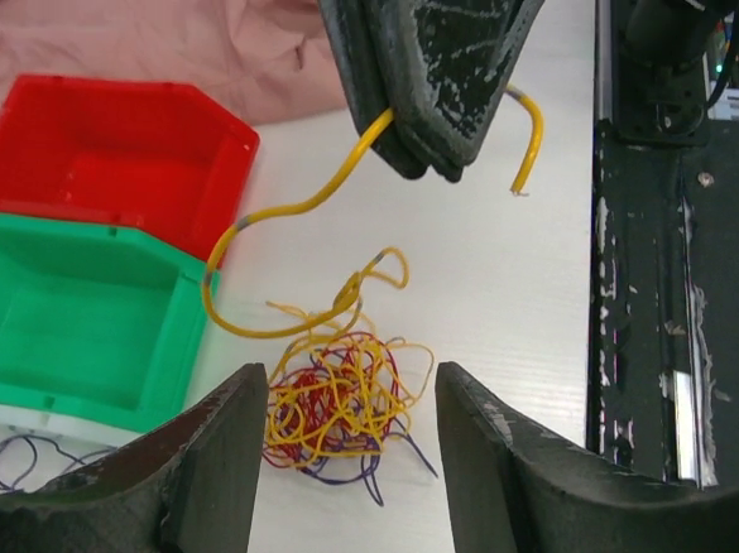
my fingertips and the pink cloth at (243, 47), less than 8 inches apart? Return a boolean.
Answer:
false
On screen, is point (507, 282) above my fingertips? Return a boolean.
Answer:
true
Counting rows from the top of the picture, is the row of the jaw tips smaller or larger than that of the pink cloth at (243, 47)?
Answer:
larger
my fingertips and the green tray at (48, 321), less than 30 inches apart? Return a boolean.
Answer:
true
